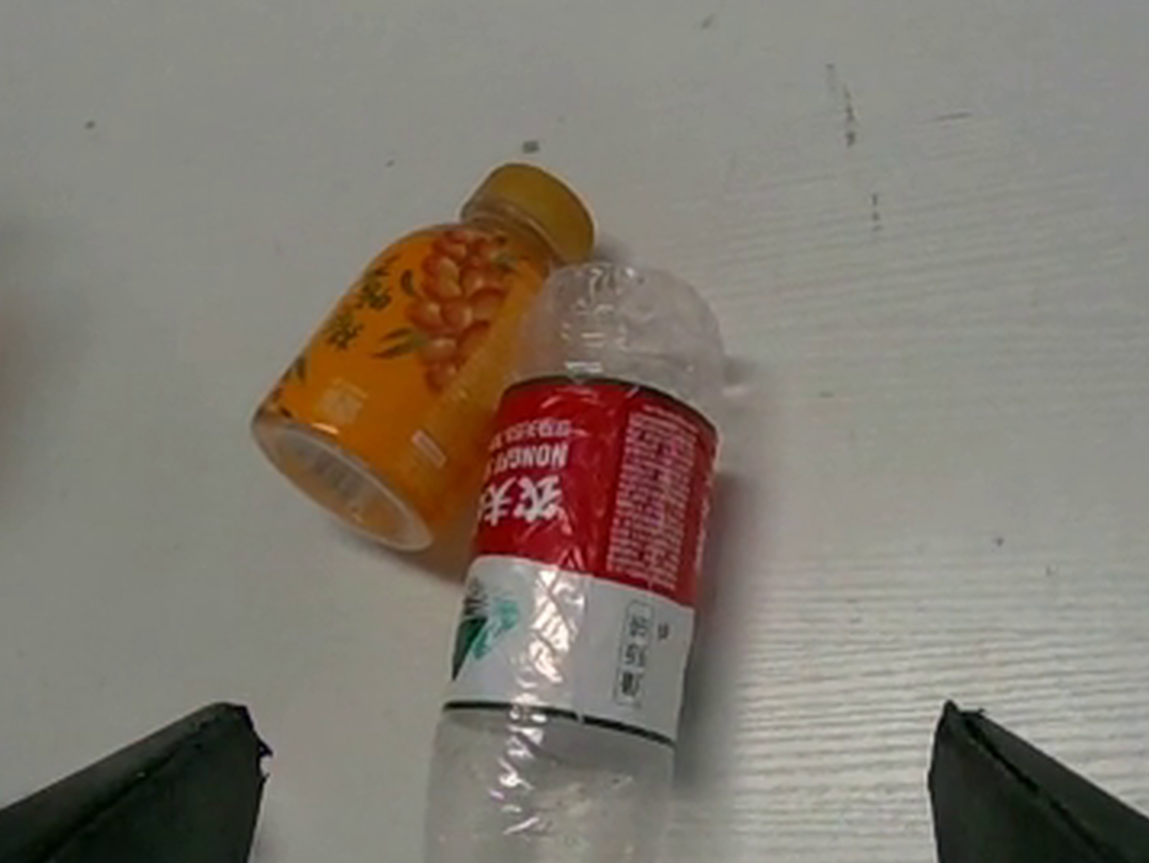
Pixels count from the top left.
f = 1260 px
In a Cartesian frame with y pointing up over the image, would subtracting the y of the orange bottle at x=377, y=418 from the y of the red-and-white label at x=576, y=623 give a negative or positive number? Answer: negative
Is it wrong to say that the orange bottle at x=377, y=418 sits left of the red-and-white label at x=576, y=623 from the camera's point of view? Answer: no
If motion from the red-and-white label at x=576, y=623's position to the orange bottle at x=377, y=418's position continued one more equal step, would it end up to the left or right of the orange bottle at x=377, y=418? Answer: left
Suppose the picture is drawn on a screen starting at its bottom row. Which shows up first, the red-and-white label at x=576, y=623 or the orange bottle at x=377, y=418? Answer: the red-and-white label
